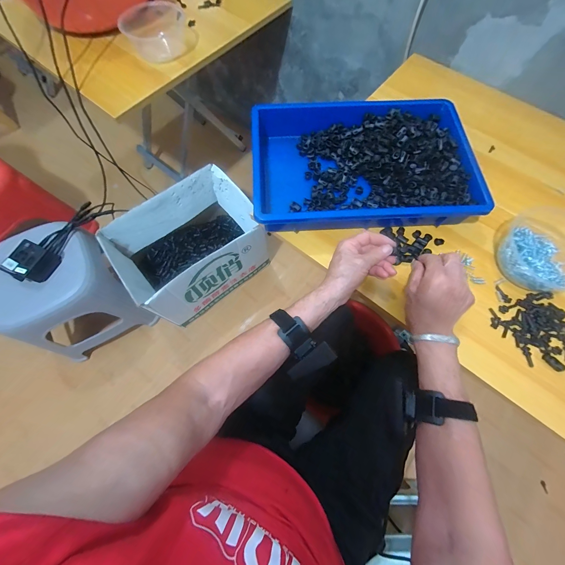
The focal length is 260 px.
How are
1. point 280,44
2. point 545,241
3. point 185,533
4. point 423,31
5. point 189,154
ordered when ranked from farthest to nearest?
point 189,154 → point 280,44 → point 423,31 → point 545,241 → point 185,533

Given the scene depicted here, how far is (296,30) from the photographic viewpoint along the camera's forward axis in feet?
2.443

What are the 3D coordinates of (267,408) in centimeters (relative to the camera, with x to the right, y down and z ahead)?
(-2.6, 21.9, 44.6)

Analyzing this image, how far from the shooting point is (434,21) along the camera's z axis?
55.6 centimetres

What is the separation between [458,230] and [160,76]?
725 millimetres

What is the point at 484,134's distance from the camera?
54.6cm

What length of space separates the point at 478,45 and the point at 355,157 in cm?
39.8

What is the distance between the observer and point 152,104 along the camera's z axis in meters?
0.993

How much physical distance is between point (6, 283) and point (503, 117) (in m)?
1.182

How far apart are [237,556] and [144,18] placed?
3.339 ft

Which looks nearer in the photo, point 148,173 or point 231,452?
point 231,452

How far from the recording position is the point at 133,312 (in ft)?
2.666

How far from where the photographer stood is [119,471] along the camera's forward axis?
0.635 feet

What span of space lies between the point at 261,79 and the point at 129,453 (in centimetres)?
117.1

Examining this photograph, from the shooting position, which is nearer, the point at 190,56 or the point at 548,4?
the point at 548,4

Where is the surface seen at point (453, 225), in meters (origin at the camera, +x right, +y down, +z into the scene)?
(0.303, -0.100, 0.455)

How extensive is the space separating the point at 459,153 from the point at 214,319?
0.820 meters

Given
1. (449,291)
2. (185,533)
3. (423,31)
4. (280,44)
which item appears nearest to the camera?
(185,533)

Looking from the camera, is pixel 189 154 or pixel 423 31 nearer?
pixel 423 31

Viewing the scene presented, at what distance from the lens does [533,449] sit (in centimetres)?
76.3

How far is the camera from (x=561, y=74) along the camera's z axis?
50.8cm

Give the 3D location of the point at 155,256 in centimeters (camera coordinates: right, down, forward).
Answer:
(-42.1, -8.6, 85.4)

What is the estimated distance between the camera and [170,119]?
1092 millimetres
